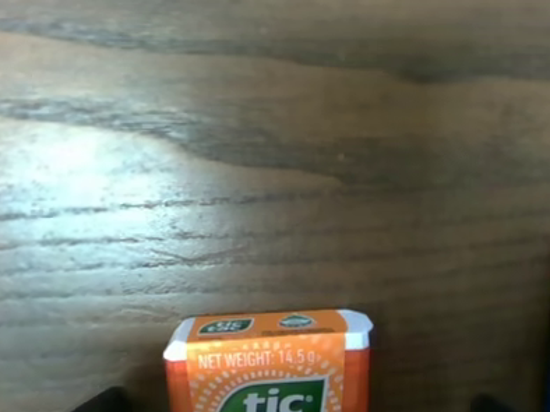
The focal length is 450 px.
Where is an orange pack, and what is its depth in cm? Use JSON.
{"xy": [265, 370], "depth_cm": 8.3}
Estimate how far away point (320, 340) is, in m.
0.084
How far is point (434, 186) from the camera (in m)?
0.099
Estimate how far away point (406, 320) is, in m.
0.103
